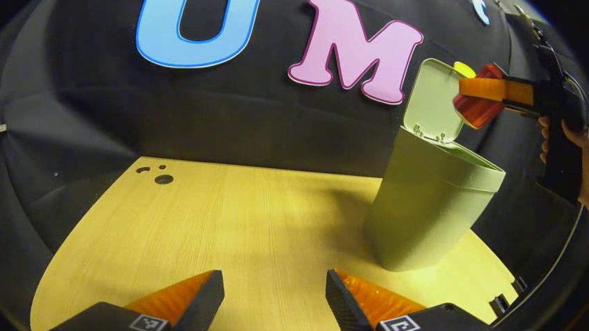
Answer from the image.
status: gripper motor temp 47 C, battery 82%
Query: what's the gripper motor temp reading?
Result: 47 C
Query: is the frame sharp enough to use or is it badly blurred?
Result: Sharp enough, mostly in focus
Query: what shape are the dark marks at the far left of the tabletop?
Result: They're small, roundish oval spots.
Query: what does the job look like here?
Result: It looks like a red item is being dropped into the bin by a second gripper.
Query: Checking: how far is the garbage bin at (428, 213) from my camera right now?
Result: 31.8 centimeters
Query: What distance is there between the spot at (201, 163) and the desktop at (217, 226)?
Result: 31.8 centimeters
